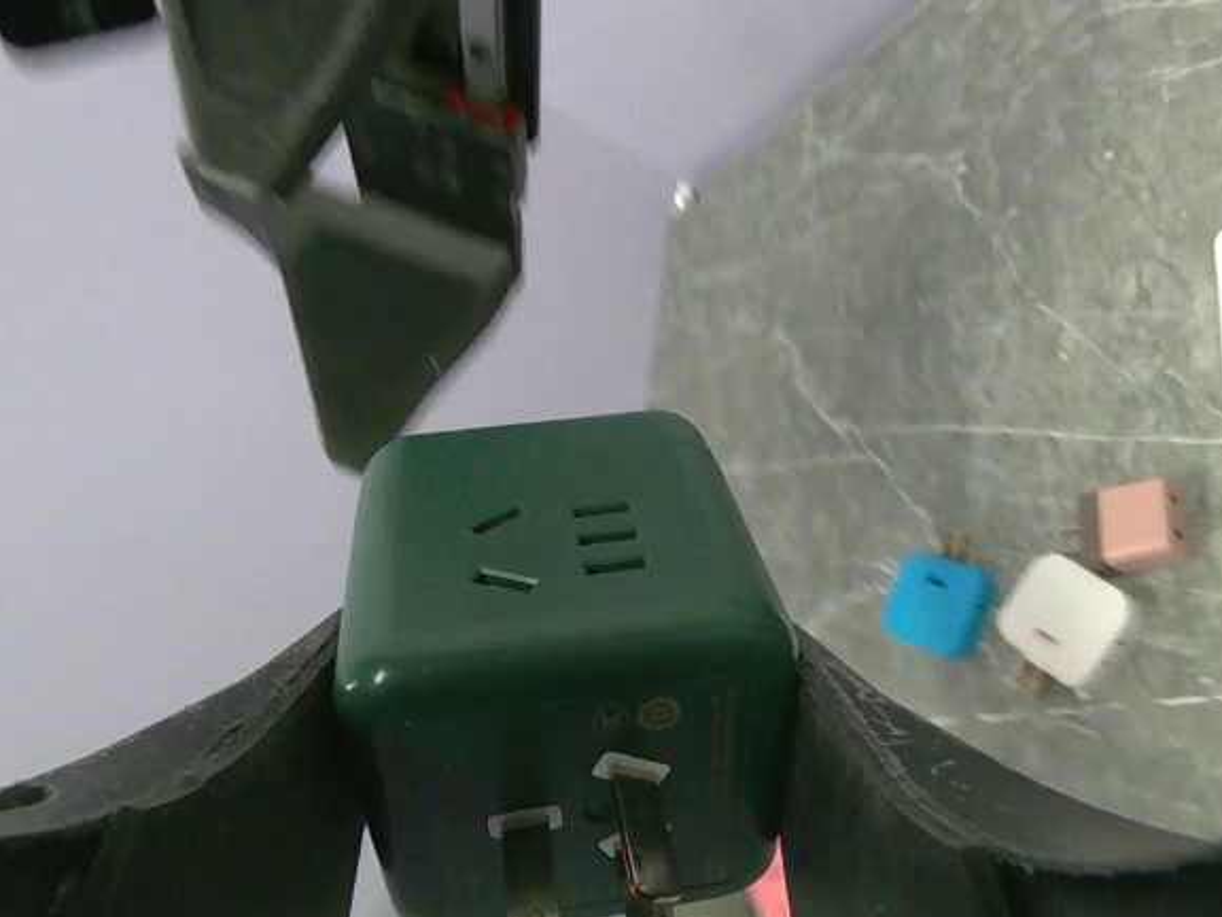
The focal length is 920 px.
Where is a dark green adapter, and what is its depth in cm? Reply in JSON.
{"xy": [567, 684], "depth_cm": 10.5}
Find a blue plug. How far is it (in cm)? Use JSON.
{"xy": [940, 599], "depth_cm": 54.9}
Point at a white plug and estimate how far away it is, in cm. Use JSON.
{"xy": [1066, 616], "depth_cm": 47.7}
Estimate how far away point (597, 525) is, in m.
0.123
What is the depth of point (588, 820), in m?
0.115
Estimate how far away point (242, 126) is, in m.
0.137
